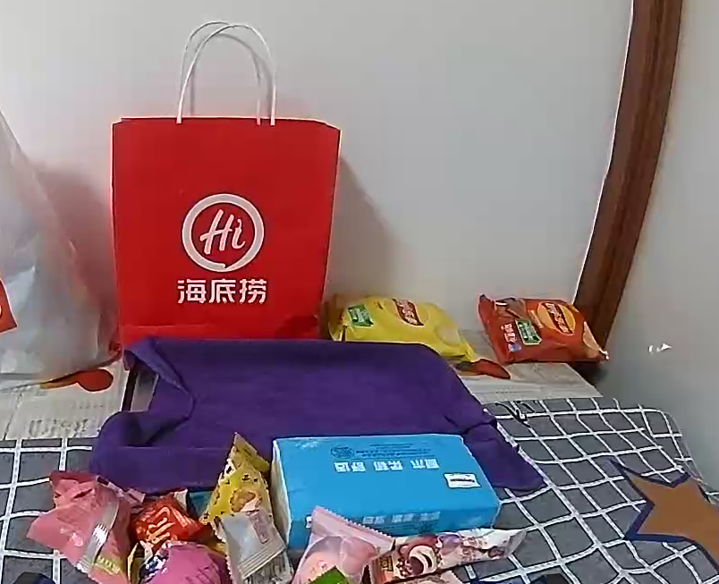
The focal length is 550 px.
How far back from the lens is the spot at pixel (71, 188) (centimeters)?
58.3 centimeters
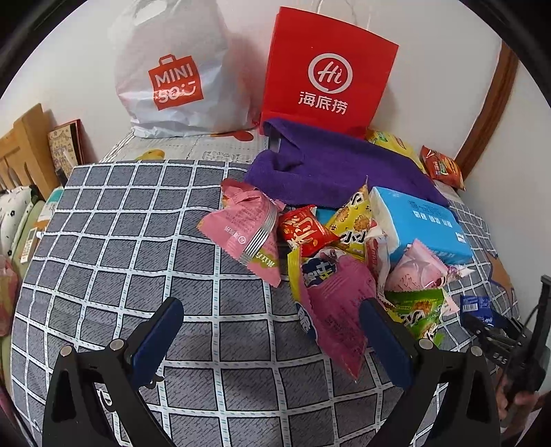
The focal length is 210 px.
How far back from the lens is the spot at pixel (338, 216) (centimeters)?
20.6 centimeters
